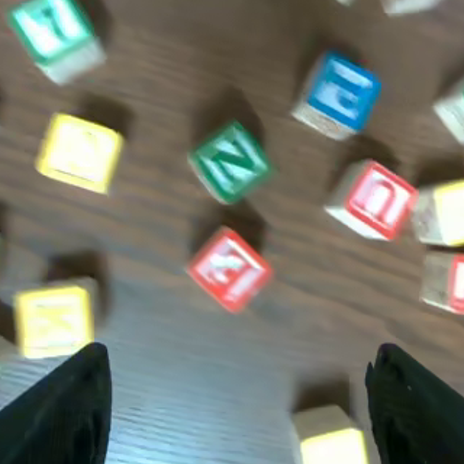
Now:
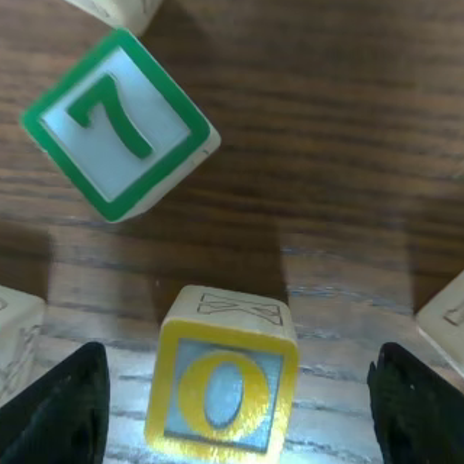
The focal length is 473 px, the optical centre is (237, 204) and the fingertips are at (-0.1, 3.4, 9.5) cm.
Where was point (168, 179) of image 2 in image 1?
[76, 53]
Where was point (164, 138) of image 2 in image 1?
[75, 34]
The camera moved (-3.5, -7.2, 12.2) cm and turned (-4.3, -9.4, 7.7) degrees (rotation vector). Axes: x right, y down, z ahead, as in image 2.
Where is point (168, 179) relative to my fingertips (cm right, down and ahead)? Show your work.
In image 1: (76, 53)
Lens distortion: small
With the camera's turn undone = (76, 53) rotated by (4.3, 9.4, -7.7) degrees = (135, 38)
Shift in y = 38 - 179 = -141 px
Pixels from centre = 38 - 204 = -166 px
Depth = (focal length * move down - pixels from centre * move ahead) / shift = (473 * (-7.2) - (-166) * 12.2) / (-141) = (-3405.6 - (-2025.2)) / (-141) = -1380.4 / (-141) = 9.8 cm
Right of the camera = (x - centre x) * depth / focal length = (168 - 237) * 9.8 / 473 = -1.4 cm
Down from the camera = (y - centre y) * depth / focal length = (179 - 204) * 9.8 / 473 = -0.5 cm
Offset = (right, down, depth) - fingertips = (-1.4, -0.5, 9.8) - (-0.1, 3.4, 9.5) = (-1.3, -3.9, 0.3) cm
Between the fingers? no
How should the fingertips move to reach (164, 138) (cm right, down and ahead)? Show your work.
In image 1: (75, 34)
Lens distortion: small
With the camera's turn undone = (75, 34) rotated by (4.3, 9.4, -7.7) degrees = (131, 20)
Shift in y = 20 - 138 = -118 px
Pixels from centre = 20 - 204 = -184 px
Depth = (focal length * move down - pixels from centre * move ahead) / shift = (473 * (-7.2) - (-184) * 12.2) / (-118) = (-3405.6 - (-2244.8)) / (-118) = -1160.8 / (-118) = 9.8 cm
Right of the camera = (x - centre x) * depth / focal length = (164 - 237) * 9.8 / 473 = -1.5 cm
Down from the camera = (y - centre y) * depth / focal length = (138 - 204) * 9.8 / 473 = -1.4 cm
Offset = (right, down, depth) - fingertips = (-1.5, -1.4, 9.8) - (-0.1, 3.4, 9.5) = (-1.4, -4.8, 0.3) cm
Between the fingers? no
